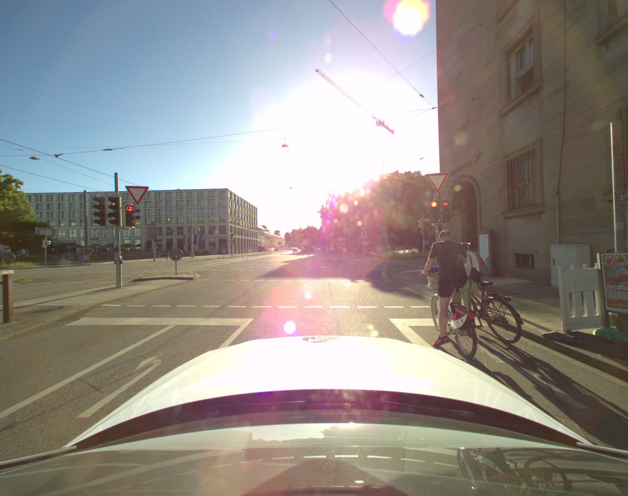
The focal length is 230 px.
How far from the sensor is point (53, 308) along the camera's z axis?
6.10 meters

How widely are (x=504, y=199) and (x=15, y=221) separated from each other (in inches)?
2411

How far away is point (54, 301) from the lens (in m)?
7.01

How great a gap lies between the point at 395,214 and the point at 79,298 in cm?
4153

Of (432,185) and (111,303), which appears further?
(432,185)

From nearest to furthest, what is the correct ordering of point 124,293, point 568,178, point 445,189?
1. point 568,178
2. point 124,293
3. point 445,189

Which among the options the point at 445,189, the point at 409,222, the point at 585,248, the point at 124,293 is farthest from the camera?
the point at 409,222

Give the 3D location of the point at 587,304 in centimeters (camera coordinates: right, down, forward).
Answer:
(420, 89, 367)

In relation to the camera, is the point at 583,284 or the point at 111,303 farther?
the point at 111,303

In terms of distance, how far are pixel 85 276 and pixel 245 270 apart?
958 centimetres

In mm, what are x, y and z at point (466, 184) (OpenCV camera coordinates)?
(8075, -3312, 12789)

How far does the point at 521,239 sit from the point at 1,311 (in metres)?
15.9

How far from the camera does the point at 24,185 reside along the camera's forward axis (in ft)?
141

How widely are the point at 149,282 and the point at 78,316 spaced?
5319 mm

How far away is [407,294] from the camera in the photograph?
26.2ft

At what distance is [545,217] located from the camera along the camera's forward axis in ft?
25.5

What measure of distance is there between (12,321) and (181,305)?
3.04 m

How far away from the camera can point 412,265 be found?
1840cm

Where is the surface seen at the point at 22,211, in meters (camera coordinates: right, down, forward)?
(-45.88, -5.41, 36.47)

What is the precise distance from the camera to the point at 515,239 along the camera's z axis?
899 cm

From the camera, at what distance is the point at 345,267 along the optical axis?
60.9 ft

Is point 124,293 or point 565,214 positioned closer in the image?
point 565,214

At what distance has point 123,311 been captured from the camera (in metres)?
5.93
